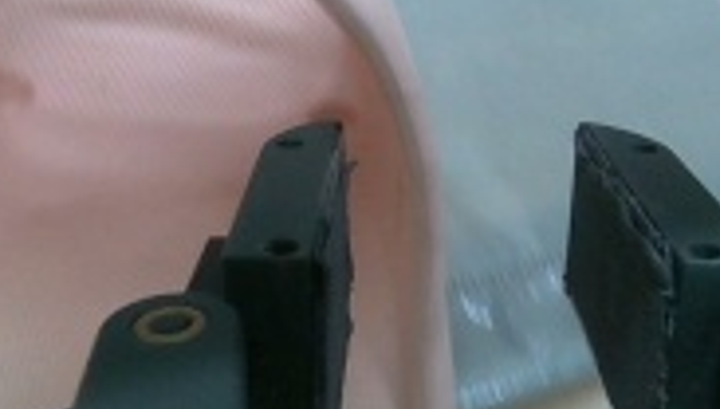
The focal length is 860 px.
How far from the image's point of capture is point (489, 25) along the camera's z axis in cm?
23.7

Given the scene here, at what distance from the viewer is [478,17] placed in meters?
0.238

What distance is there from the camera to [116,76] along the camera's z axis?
181 millimetres

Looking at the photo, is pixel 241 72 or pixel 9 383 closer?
pixel 9 383

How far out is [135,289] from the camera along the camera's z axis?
0.166 m

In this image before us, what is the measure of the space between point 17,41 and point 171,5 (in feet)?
0.104

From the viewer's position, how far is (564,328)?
0.179 meters

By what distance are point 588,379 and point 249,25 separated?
0.335 feet

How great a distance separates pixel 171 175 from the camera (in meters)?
0.179

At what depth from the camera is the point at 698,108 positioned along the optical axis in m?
0.231

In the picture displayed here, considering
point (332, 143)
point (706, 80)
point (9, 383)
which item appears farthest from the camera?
point (706, 80)

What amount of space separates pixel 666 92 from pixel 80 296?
16.2cm

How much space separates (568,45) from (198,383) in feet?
0.634

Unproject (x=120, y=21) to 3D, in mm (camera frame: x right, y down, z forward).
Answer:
(-50, -38, 181)

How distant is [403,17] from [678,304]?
166mm

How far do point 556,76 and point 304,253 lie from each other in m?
0.164

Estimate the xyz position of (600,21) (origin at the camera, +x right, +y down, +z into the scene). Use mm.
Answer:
(71, -54, 247)

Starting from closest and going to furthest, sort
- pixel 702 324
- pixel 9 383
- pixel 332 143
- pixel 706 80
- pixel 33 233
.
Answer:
pixel 702 324 < pixel 332 143 < pixel 9 383 < pixel 33 233 < pixel 706 80

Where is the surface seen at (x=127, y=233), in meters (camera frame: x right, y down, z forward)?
(-0.046, 0.006, 0.173)

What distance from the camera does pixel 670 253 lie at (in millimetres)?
79

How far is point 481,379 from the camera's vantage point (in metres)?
0.168

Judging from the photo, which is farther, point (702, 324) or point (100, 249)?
point (100, 249)
